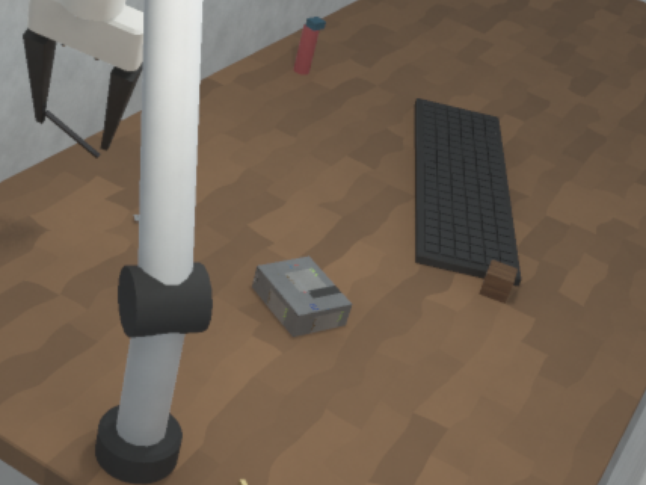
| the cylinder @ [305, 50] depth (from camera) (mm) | 1657 |
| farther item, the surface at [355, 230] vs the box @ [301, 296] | surface at [355, 230] |
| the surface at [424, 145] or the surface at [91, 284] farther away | surface at [424, 145] |
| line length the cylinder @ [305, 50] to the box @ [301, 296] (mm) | 611 |
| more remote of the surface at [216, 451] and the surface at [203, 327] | surface at [216, 451] |
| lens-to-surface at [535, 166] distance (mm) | 1601 |
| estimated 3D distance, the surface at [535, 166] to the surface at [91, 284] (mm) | 738 |
